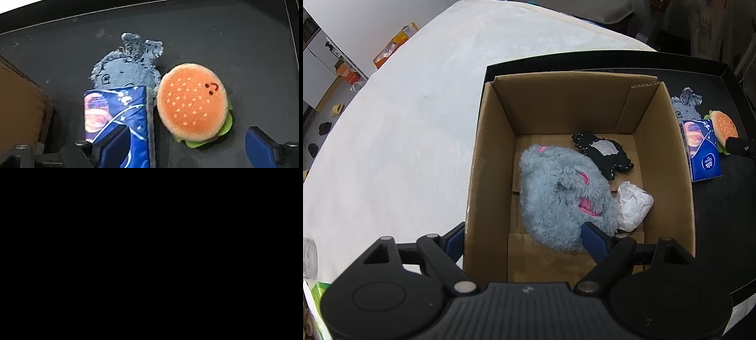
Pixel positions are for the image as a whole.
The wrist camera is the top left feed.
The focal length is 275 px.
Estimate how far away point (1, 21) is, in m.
0.308
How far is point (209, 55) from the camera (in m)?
0.233
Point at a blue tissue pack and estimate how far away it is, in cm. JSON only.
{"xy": [140, 141], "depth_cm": 18.0}
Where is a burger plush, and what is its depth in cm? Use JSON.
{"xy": [193, 103], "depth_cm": 18.2}
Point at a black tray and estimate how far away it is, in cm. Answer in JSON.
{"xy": [253, 13], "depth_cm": 24.4}
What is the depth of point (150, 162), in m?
0.180
